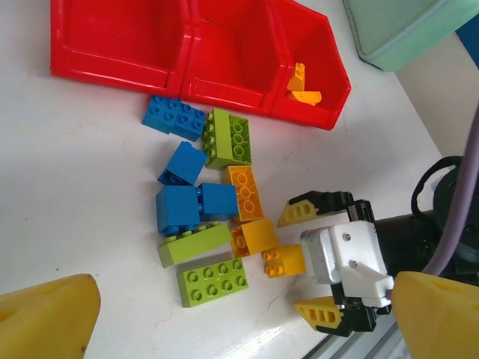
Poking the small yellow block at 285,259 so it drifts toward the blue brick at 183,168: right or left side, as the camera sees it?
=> right
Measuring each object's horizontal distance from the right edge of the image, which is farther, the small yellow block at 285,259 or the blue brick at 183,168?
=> the blue brick
